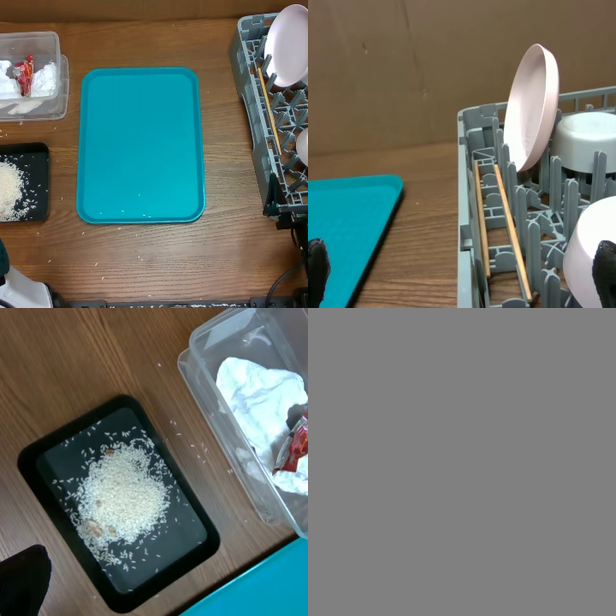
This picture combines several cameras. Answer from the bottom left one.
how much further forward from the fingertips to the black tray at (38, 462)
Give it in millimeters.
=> 293 mm.
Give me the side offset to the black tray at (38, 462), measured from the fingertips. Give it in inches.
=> 8.5 in to the left.
